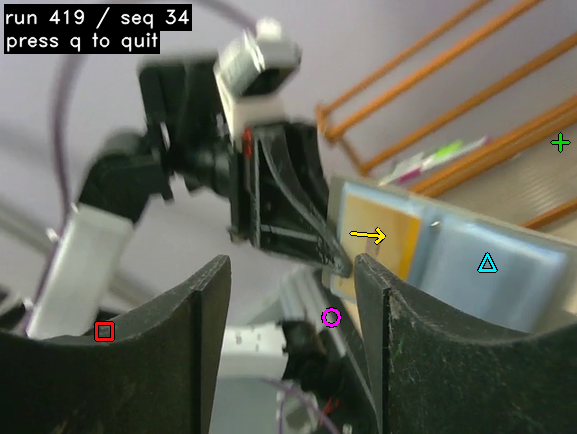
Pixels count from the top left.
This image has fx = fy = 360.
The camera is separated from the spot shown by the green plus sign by 59.4 cm.
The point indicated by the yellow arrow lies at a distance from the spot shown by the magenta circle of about 47.0 cm.
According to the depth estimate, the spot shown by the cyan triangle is 20.1 cm from the camera.
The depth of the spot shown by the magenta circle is 67.5 cm.
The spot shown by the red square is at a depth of 7.0 cm.
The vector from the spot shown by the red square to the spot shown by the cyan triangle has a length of 19.7 cm.
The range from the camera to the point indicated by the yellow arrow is 23.7 cm.
